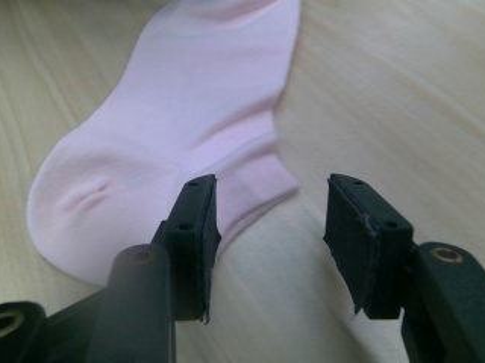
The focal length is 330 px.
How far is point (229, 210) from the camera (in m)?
0.125
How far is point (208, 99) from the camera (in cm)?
15.5
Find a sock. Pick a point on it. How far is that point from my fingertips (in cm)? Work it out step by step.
Where the fingertips would meet: pixel (269, 200), depth ≈ 11.2 cm
Sock: pixel (181, 126), depth ≈ 14.7 cm
Ahead = object depth − fingertip depth = 14.7 − 11.2 = 3.5 cm
Right of the fingertips ≈ -3.7 cm
Down from the fingertips ≈ -3.1 cm
Total distance = √(ahead² + right² + down²) = √(3.5² + (-3.7)² + (-3.1)²) = 6.0 cm
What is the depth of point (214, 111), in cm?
15.1
